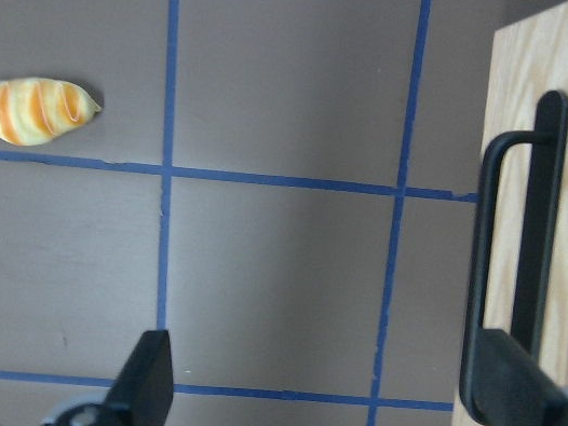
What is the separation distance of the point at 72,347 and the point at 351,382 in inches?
12.07

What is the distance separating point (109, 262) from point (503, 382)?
470mm

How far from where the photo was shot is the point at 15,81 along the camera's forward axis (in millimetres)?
471

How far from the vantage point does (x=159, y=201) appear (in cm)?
51.9

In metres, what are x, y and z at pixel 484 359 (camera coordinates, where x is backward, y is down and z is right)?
(-0.137, 0.040, 0.055)

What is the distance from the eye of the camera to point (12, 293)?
535mm

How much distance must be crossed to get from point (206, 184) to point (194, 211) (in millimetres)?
31

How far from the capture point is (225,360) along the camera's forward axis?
1.809 ft

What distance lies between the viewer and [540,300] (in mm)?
289

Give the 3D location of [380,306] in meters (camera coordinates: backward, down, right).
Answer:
(-0.542, 0.101, 0.104)

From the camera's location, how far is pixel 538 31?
0.319m

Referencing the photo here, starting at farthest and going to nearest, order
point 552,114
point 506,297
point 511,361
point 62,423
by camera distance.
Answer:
point 506,297 → point 552,114 → point 511,361 → point 62,423

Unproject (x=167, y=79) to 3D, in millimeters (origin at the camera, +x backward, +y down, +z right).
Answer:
(-497, -131, -114)

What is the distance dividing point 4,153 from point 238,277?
266mm

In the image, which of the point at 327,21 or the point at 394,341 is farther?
the point at 394,341

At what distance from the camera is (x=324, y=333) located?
0.547 m

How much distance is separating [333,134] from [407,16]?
0.435ft

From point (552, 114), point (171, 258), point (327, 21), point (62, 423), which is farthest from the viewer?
point (171, 258)

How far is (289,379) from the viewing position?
55.6 centimetres

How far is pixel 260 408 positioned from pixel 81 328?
214mm

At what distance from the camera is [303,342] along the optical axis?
548 mm

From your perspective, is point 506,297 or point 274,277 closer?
point 506,297

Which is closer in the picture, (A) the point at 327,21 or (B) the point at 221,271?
(A) the point at 327,21
